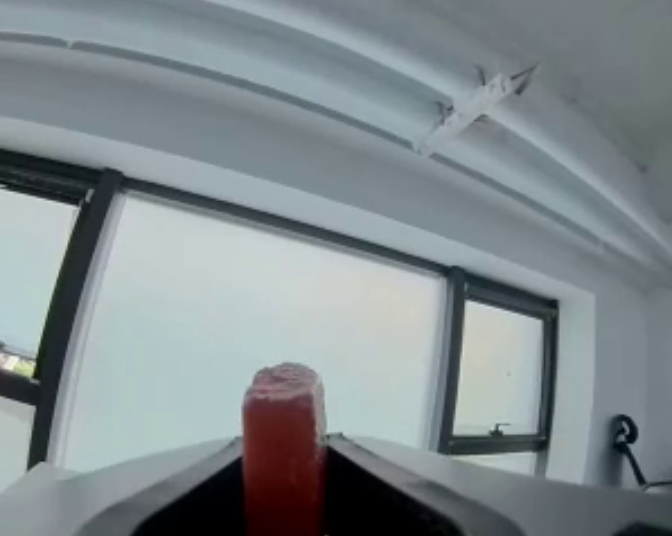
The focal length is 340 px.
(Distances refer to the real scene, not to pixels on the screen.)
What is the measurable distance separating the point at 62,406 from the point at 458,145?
5.465 feet

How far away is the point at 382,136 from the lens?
118.4 cm

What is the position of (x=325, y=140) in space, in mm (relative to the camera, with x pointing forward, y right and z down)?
(1216, -31, -471)

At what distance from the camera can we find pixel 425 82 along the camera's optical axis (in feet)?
2.89

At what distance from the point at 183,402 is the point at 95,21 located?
1297mm

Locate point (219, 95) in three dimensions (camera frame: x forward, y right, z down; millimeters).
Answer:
(1046, -384, -595)

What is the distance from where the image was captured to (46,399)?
0.88m

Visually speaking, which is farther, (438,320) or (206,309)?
(438,320)

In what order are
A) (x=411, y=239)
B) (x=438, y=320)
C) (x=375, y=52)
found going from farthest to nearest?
(x=438, y=320)
(x=411, y=239)
(x=375, y=52)

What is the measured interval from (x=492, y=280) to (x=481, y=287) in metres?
0.10

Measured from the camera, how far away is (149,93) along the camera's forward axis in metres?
0.98

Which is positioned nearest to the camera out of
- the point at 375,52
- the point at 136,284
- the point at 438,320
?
the point at 375,52

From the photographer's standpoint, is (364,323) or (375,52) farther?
(364,323)

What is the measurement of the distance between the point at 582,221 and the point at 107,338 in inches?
81.57

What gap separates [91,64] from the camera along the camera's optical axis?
0.88m

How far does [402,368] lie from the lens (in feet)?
5.12

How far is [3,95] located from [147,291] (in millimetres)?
903

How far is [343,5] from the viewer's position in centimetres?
71.9

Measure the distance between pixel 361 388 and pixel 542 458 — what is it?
1.29m

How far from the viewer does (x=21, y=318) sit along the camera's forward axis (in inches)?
41.65

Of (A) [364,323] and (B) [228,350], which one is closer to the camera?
(B) [228,350]

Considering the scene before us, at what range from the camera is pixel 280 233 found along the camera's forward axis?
1.42 m

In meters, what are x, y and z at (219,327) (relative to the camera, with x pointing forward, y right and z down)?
(1.269, -0.451, 0.236)
